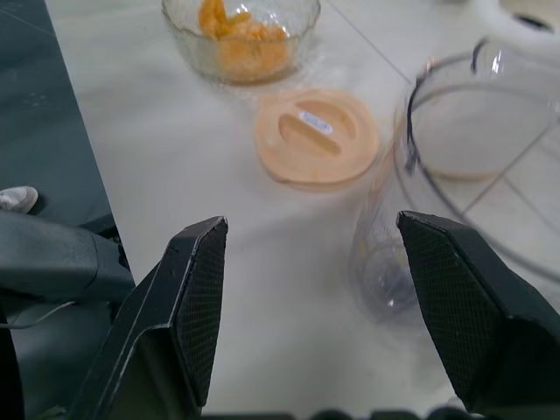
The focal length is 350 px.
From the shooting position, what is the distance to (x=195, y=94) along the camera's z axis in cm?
38.7

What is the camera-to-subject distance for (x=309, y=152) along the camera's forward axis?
337 mm

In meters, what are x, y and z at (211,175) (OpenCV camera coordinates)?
(-0.062, -0.034, 0.334)

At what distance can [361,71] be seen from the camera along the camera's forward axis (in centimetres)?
42.9

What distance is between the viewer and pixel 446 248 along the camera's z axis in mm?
74

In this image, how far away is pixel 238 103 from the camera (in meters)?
0.384

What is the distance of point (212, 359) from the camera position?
77 mm

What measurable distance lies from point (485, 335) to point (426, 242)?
2.7 cm

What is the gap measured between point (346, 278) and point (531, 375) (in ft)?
0.774

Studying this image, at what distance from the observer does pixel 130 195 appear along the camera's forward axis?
319mm

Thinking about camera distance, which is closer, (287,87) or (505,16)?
(505,16)

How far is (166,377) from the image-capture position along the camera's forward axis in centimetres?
6.1

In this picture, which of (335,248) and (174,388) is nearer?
(174,388)

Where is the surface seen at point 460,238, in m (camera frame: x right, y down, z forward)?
(0.040, 0.006, 0.075)

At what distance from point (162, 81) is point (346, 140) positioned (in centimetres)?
22.0

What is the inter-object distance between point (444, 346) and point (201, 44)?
1.141 ft

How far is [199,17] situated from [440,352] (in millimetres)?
444

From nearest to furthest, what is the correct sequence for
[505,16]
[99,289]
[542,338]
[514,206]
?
1. [542,338]
2. [505,16]
3. [514,206]
4. [99,289]

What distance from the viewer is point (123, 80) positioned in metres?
0.388

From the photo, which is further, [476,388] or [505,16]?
[505,16]

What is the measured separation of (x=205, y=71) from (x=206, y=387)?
38.4 centimetres

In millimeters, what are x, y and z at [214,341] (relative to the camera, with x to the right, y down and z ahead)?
(-14, 30, 80)

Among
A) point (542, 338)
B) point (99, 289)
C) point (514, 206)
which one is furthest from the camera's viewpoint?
point (99, 289)
